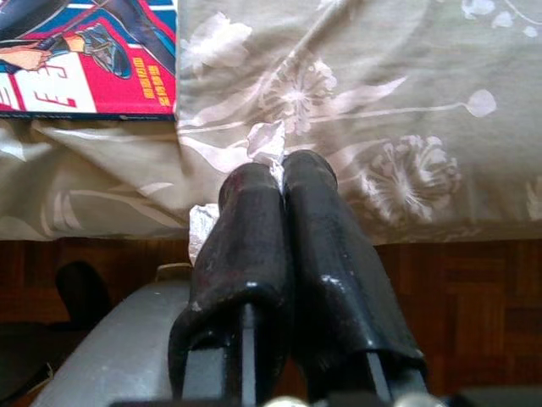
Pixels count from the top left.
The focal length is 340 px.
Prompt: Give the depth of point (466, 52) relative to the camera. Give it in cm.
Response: 25.7 centimeters

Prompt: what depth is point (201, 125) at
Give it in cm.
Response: 23.1 centimeters

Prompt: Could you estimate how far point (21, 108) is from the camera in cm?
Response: 22.1 centimeters

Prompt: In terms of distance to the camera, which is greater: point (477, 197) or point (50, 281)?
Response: Point (50, 281)

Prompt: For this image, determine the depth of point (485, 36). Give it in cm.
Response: 25.8 centimeters

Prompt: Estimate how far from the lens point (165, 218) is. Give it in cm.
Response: 26.1 centimeters

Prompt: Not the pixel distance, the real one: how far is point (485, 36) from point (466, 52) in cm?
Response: 2.0 centimeters

